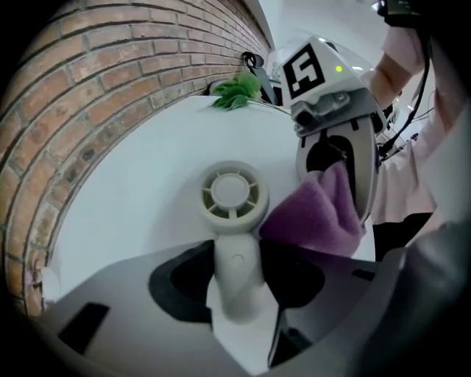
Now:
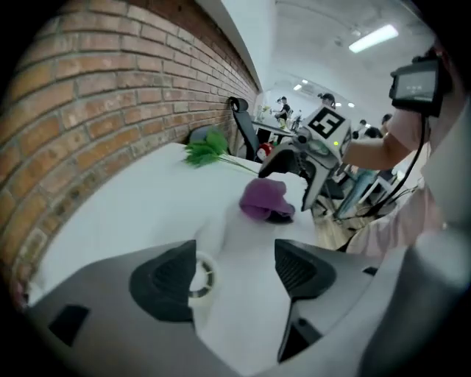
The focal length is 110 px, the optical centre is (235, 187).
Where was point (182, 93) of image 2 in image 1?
[198, 46]
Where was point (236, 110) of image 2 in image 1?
[252, 65]
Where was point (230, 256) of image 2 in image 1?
[291, 185]
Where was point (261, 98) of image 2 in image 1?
[274, 56]
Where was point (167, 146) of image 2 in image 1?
[186, 99]
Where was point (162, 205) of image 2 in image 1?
[199, 141]
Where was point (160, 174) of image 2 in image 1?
[189, 118]
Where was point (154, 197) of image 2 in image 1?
[187, 136]
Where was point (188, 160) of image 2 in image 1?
[215, 105]
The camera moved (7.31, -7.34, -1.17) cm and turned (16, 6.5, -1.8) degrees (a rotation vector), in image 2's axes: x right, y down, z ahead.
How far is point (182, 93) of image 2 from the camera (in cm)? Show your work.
Match in image 1: (198, 46)
Lens distortion: too large to triangulate
Depth ≈ 40.4 cm
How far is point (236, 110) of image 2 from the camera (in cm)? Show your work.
Match in image 1: (252, 65)
Lens distortion: too large to triangulate
Depth ≈ 89.1 cm
